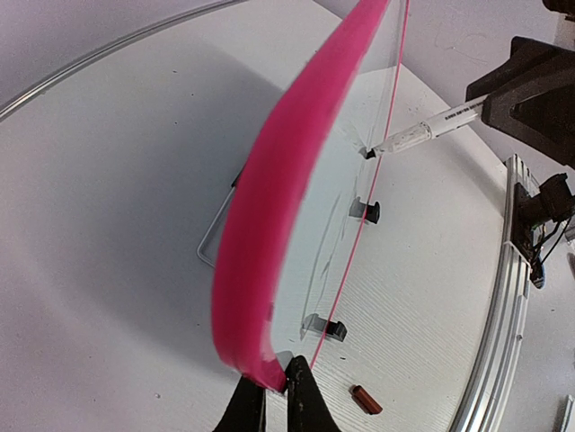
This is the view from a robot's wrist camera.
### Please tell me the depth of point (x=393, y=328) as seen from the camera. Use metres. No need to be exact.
0.33

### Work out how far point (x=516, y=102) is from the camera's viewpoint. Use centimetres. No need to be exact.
11

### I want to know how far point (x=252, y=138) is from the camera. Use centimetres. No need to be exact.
38

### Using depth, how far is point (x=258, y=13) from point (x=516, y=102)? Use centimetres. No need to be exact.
57

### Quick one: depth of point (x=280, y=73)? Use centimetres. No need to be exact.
46

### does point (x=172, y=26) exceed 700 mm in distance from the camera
no

